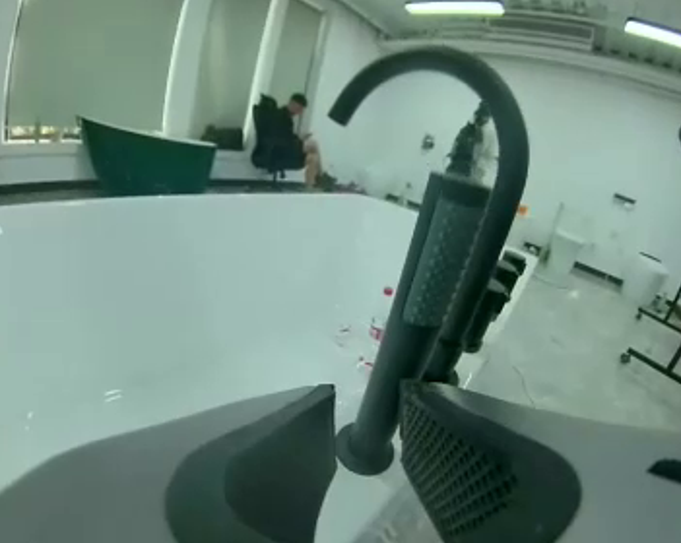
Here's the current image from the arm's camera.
(1) Can you tell me which is farther away, the spot at (123, 406) or the spot at (297, 216)?
Solution: Probably the spot at (297, 216).
(2) Determine whether the spot at (377, 49) is positioned at a distance of less than 9 m from the camera.
Solution: Yes
(3) closer one? the spot at (559, 233) / the spot at (421, 169)
Solution: Looks like the spot at (559, 233).
(4) Tell me how far it is between the spot at (123, 406) and the spot at (297, 216). Answer in metres.
Solution: ~0.73 m
(5) Does the spot at (542, 16) or the spot at (588, 111) sit farther from the camera?
Solution: Farther: the spot at (588, 111)
